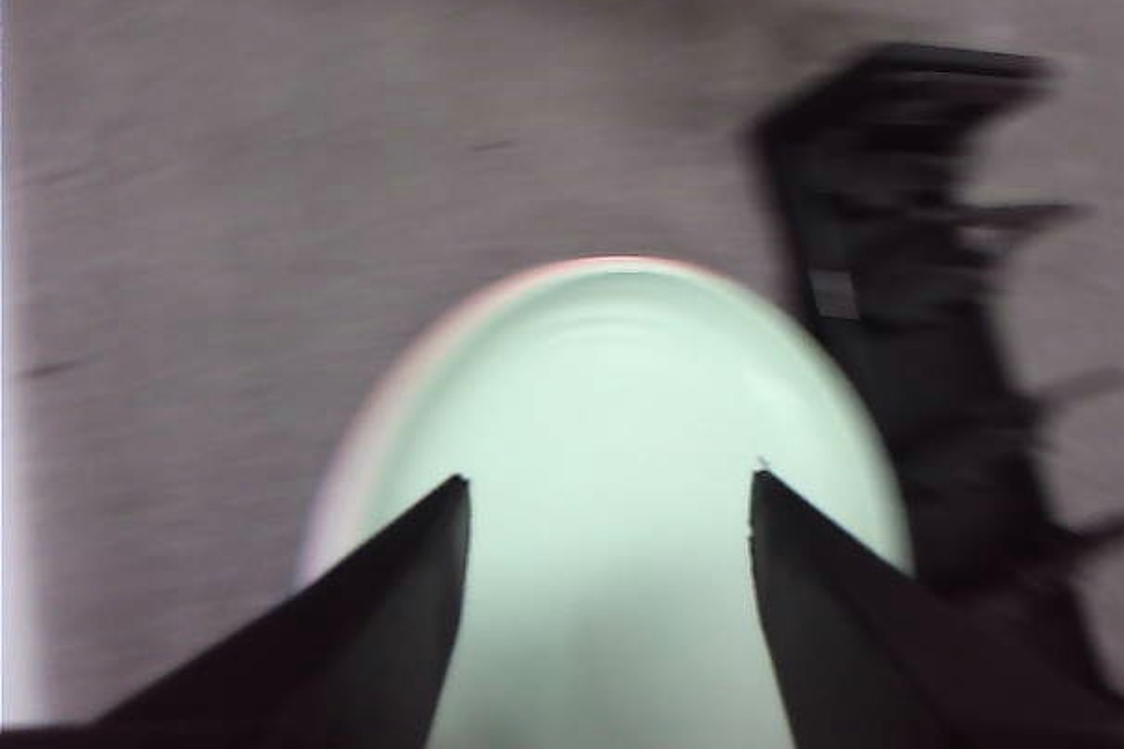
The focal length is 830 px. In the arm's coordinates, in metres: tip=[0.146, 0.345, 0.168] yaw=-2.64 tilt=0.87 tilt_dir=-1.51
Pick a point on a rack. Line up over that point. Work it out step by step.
Rack: at (930, 342)
Where the gripper would land: (370, 576)
Gap right in the image ≈ 0.239 m
Gap up in the image ≈ 0.113 m
Image right, in the arm's axes = (cos(yaw), sin(yaw)) = (cos(-2.64), sin(-2.64)) = (-0.877, -0.481)
Image up, in the arm's axes = (-sin(yaw), cos(yaw)) = (0.481, -0.877)
Move = gap right * image right + gap up * image up = 0.239 * (-0.877, -0.481) + 0.113 * (0.481, -0.877) = (-0.155, -0.214) m
New position = tip + move = (0.146, 0.345) + (-0.155, -0.214) = (-0.009, 0.131) m
Distance to move = sqrt((-0.155)^2 + (-0.214)^2) = 0.264 m
Lined up already (within 0.02 m)? 0.264 >= 0.02, so no
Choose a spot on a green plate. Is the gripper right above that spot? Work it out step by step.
Green plate: at (614, 416)
Where the gripper would land: (370, 576)
Gap right in the image ≈ 0.075 m
Gap up in the image ≈ 0.056 m
Image right, in the arm's axes = (cos(yaw), sin(yaw)) = (cos(-2.64), sin(-2.64)) = (-0.877, -0.481)
Image up, in the arm's axes = (-sin(yaw), cos(yaw)) = (0.481, -0.877)
Move = gap right * image right + gap up * image up = 0.075 * (-0.877, -0.481) + 0.056 * (0.481, -0.877) = (-0.039, -0.085) m
New position = tip + move = (0.146, 0.345) + (-0.039, -0.085) = (0.107, 0.260) m
Distance to move = sqrt((-0.039)^2 + (-0.085)^2) = 0.094 m
Lined up (within 0.02 m)? 0.094 >= 0.02, so no
